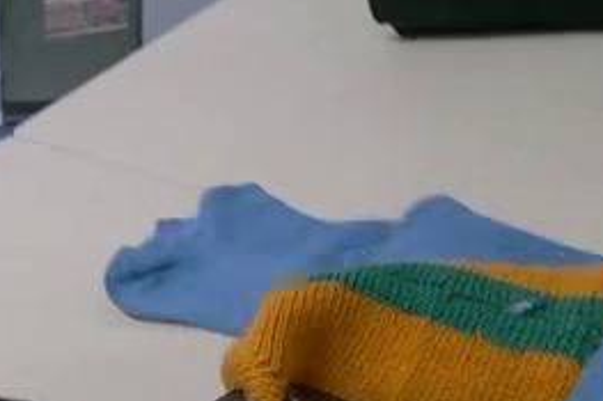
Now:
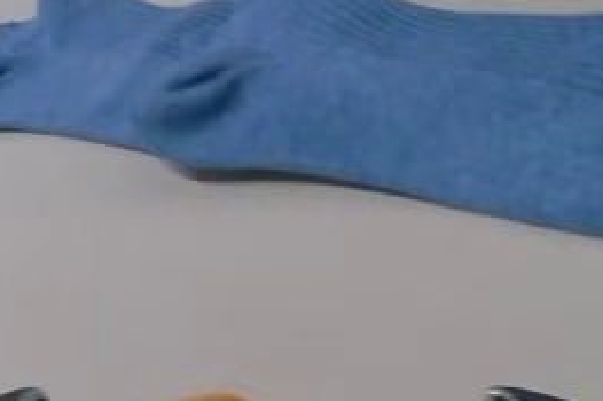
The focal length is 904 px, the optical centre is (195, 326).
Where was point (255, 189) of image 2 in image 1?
out of view
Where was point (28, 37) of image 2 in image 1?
[190, 236]
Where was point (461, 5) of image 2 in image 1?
out of view
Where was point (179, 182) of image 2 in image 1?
hidden
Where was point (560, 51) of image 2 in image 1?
out of view
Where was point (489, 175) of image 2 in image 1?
out of view
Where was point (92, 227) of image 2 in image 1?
out of view
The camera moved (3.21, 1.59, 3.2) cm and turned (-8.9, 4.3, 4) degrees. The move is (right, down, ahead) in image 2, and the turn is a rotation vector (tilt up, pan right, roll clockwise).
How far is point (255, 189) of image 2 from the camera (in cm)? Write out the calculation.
Match in image 1: out of view, so can't triangulate
Depth by eye ≈ 26.1 cm
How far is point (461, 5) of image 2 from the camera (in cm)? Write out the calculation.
Match in image 1: out of view, so can't triangulate
Depth by eye ≈ 28.3 cm
